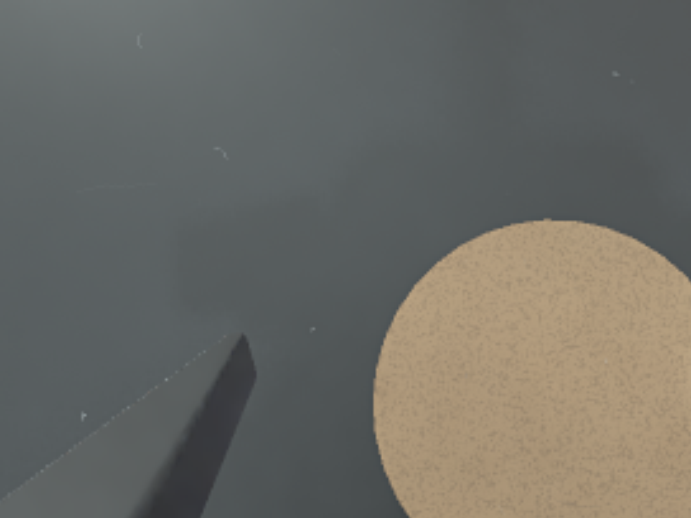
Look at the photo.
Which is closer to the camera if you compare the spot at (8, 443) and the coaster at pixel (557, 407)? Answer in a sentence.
That's the coaster at pixel (557, 407).
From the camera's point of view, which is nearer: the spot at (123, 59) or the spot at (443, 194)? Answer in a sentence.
That would be the spot at (443, 194).
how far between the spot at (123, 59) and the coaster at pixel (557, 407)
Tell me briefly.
Best guess: 15.1 cm.
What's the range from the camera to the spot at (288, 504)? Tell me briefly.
Somewhere near 17.5 cm.
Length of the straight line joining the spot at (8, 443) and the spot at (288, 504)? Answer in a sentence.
My estimate is 7.1 cm.
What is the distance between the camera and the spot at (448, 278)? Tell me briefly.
Maybe 17.2 cm.
